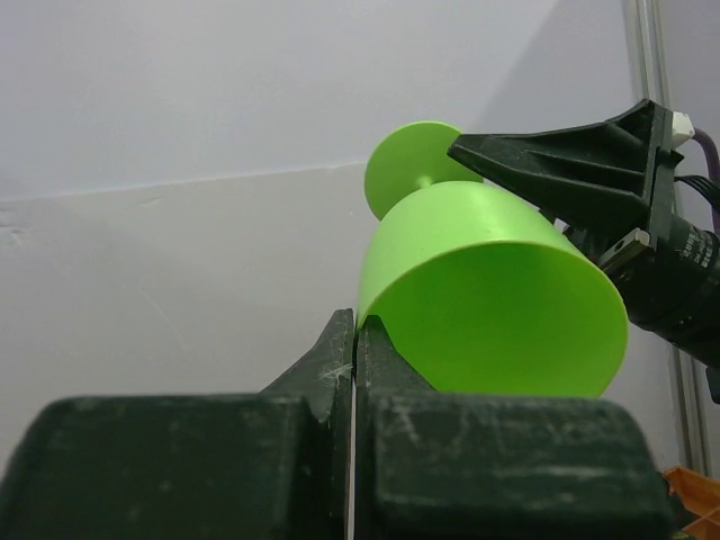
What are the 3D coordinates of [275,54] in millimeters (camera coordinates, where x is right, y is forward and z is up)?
(-94, 483, 240)

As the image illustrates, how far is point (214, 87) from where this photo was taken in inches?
18.18

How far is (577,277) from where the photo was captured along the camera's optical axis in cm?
14.2

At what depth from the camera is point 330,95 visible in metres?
0.505

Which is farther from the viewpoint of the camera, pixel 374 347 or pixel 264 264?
pixel 264 264

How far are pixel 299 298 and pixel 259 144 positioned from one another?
0.175 metres

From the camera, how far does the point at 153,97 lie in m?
0.442

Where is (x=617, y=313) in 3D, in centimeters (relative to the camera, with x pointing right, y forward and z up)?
(7.7, 13.1, -1.2)

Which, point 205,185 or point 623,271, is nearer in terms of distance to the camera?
point 623,271

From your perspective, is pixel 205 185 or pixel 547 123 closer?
pixel 205 185

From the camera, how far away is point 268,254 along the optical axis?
482mm

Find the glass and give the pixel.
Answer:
[495, 293]

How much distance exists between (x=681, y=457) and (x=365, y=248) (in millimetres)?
643

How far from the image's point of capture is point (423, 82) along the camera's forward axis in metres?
0.544

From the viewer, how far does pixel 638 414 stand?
679 mm

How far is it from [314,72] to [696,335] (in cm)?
44.1

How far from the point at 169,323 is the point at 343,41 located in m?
0.371

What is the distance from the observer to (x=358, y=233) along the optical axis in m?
0.518
